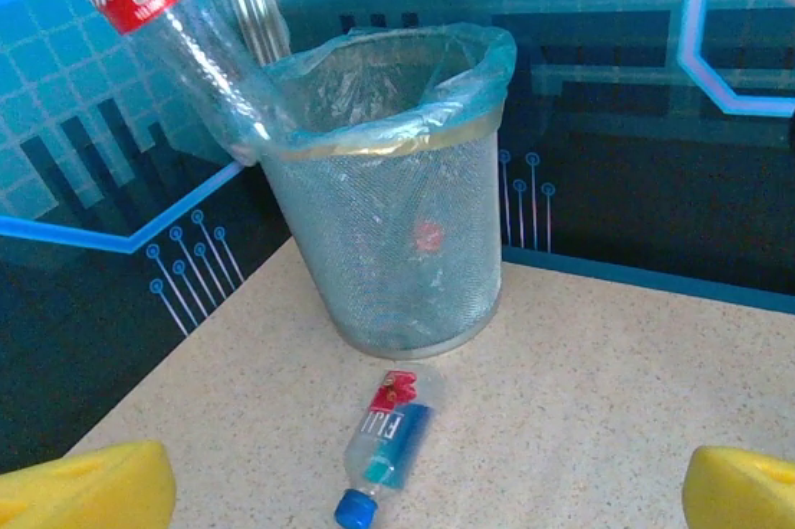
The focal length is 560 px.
Keeping the gripper fixed, to line up with it the bin near (388, 243) would have to be pushed in this view to the right.
The way the blue-capped bottle near (384, 446) must go, vertically in the frame, to land at the bin near (388, 243) is up.
The gripper lines up with the blue-capped bottle near (384, 446) by moving to the left.
